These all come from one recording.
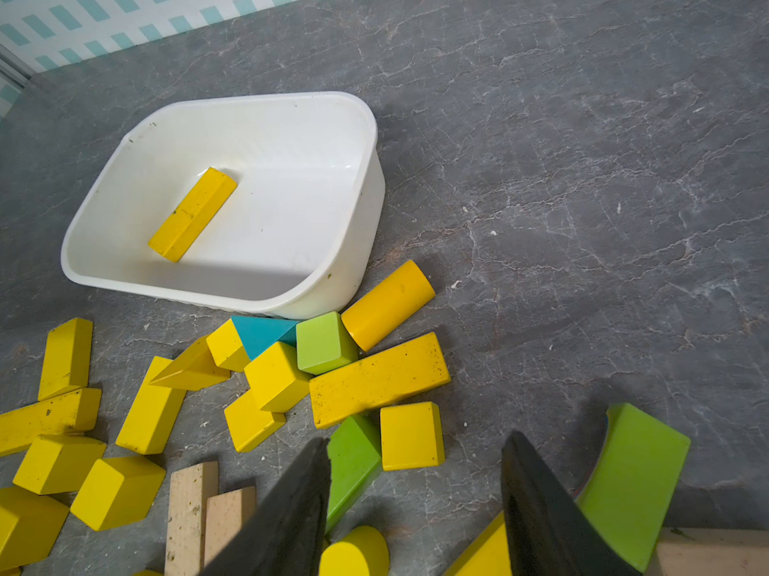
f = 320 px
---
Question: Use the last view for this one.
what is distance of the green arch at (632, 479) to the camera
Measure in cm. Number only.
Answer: 14.7

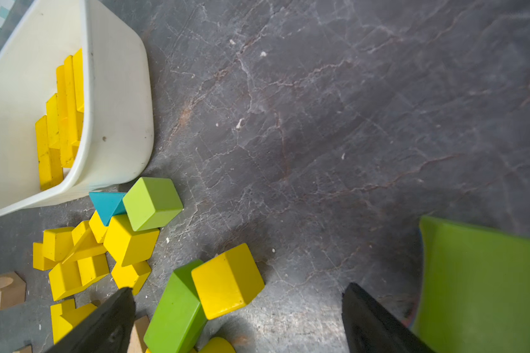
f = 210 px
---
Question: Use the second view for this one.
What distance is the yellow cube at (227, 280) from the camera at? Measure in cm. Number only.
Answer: 12.3

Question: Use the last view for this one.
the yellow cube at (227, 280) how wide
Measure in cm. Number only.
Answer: 4.0

